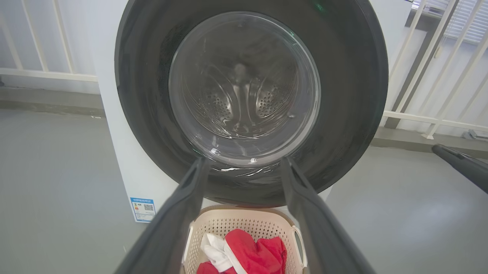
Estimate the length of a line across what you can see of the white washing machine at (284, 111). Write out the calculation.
Physical size ≈ 55.6 cm
Edges: (105, 111), (382, 111)
Apparent size = 382 - 105 = 277 px
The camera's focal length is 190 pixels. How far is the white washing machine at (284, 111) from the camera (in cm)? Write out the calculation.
Distance from the camera = focal length × physical size / apparent size = 190 × 55.6 / 277 = 38.1 cm
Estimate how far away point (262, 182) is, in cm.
44.8
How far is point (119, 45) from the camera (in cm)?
32.0
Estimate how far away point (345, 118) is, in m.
0.346
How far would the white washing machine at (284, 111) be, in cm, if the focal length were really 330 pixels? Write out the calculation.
Distance from the camera = focal length × physical size / apparent size = 330 × 55.6 / 277 = 66.2 cm
